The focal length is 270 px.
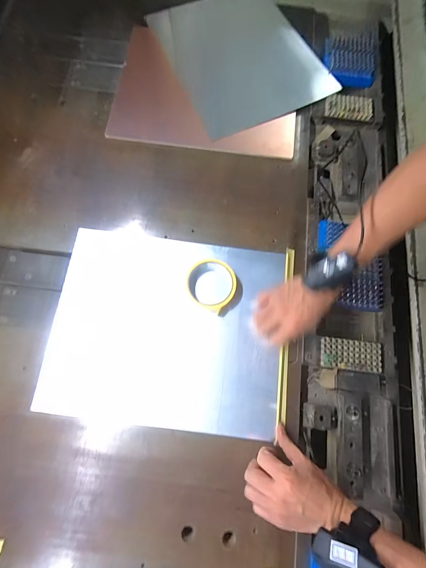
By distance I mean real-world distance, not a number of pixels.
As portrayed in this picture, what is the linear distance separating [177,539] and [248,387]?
0.811 ft

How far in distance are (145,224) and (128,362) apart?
10.20 inches

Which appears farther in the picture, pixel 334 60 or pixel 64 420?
pixel 334 60

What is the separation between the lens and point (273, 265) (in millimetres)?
514

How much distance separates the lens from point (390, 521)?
1.416ft

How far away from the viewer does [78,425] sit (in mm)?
444

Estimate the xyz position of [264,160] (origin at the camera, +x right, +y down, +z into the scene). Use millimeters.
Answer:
(108, -259, 571)

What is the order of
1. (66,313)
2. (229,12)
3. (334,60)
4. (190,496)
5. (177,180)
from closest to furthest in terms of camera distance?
1. (190,496)
2. (66,313)
3. (177,180)
4. (334,60)
5. (229,12)

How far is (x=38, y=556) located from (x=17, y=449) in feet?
0.499

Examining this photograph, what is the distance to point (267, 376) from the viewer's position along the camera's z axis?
1.537ft

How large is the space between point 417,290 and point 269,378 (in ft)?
0.960

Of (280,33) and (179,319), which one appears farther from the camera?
(280,33)

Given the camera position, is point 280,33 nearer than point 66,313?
No

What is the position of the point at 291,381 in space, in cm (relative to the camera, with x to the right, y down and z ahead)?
(13.8, 17.1, 47.7)

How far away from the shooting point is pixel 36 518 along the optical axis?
1.355 ft

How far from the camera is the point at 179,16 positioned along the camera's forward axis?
738 mm

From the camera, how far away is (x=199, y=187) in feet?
1.791

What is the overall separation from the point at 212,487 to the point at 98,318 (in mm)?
338

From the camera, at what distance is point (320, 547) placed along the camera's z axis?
0.312 meters

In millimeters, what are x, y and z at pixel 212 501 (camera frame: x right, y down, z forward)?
(0, 343, 428)

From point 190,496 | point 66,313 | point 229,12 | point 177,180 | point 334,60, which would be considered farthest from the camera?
point 229,12

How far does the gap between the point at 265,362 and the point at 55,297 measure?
0.395 metres

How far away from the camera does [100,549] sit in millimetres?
408
